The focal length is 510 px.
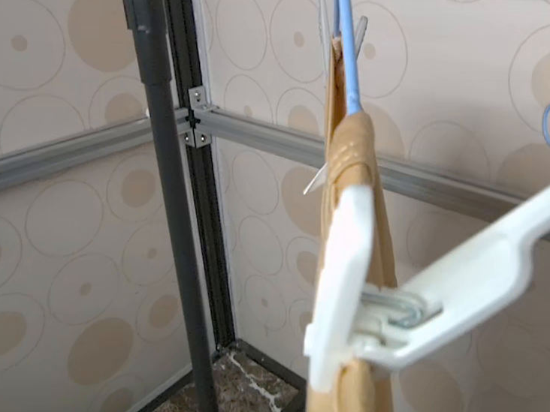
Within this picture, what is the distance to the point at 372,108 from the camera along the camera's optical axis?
60.7 centimetres

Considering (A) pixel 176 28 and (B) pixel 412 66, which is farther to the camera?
(A) pixel 176 28

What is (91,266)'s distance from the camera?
807 mm

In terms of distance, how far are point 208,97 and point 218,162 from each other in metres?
0.103

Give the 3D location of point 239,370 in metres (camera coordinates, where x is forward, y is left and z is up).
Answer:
(0.931, 0.055, -0.273)

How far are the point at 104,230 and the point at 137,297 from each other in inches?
5.27

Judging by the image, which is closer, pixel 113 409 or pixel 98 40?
pixel 98 40

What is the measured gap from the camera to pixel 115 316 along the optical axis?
0.860 metres

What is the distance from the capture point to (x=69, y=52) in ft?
2.304

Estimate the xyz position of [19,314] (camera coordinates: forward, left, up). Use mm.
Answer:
(752, 333, -135)

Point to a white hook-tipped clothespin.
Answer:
(423,285)

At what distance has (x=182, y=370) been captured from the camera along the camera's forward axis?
3.276ft

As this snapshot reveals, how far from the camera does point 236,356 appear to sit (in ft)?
3.146

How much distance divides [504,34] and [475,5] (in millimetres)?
40

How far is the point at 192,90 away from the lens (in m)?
0.815

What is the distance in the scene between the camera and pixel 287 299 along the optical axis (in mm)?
876

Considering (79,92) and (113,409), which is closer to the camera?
(79,92)

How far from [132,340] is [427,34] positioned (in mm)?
664
